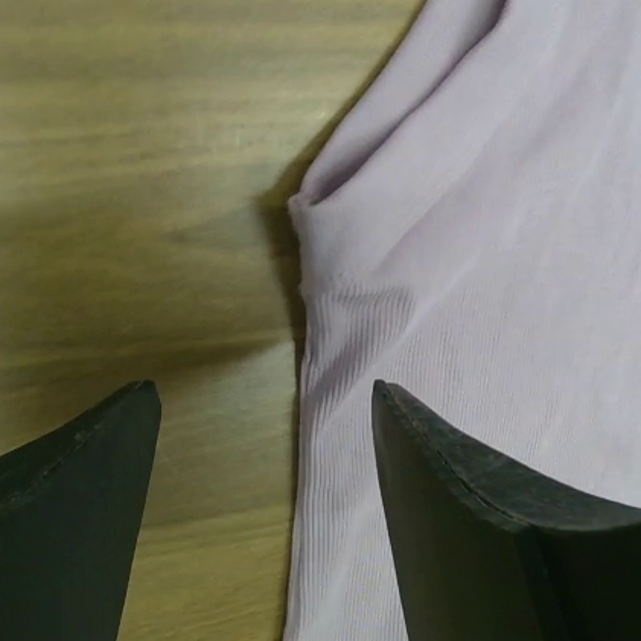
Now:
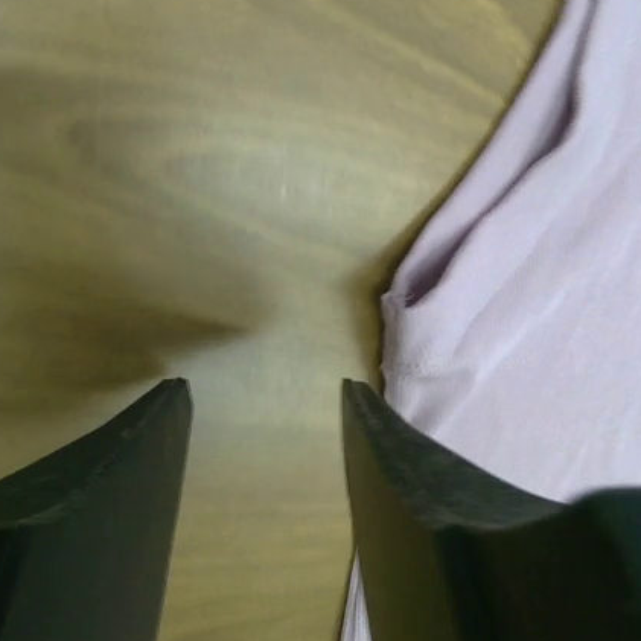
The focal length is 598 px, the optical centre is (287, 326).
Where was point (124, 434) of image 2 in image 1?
on the gripper
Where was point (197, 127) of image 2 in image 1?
hidden
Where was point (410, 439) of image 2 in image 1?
on the gripper
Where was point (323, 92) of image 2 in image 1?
hidden
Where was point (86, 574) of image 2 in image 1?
on the gripper
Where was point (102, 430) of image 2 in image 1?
on the gripper
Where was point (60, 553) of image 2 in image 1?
on the gripper
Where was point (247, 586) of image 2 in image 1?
out of view
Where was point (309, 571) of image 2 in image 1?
out of view
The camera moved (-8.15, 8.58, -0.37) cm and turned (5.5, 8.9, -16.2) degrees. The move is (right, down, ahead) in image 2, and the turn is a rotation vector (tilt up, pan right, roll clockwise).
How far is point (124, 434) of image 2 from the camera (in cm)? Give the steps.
Match in image 1: it moves with the camera, so can't triangulate
Depth ≈ 10.5 cm
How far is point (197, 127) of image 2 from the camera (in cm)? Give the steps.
Match in image 1: hidden, so can't triangulate
Depth ≈ 14.3 cm
